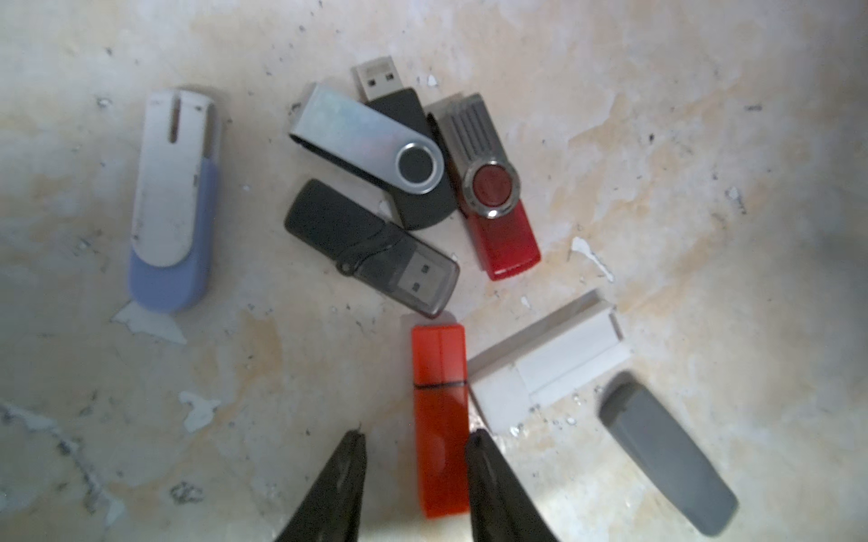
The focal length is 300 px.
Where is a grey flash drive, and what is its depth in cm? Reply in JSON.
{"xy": [667, 455], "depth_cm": 10.1}
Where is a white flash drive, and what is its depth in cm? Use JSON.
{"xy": [550, 366], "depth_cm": 9.8}
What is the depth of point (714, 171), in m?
0.108
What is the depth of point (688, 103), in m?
0.107
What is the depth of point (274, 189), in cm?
9.1
